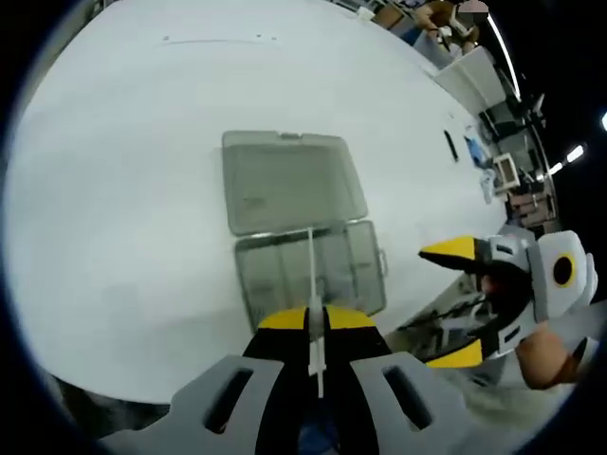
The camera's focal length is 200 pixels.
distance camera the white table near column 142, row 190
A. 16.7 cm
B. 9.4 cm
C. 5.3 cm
A. 16.7 cm
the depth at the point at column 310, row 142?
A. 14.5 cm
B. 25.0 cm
B. 25.0 cm
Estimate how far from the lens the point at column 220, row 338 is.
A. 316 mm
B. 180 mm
B. 180 mm
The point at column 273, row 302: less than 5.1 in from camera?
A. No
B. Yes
A. No
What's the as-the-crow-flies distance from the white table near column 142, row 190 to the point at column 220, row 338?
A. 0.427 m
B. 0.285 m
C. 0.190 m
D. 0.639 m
C. 0.190 m
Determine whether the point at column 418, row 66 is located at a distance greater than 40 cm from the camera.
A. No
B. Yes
B. Yes
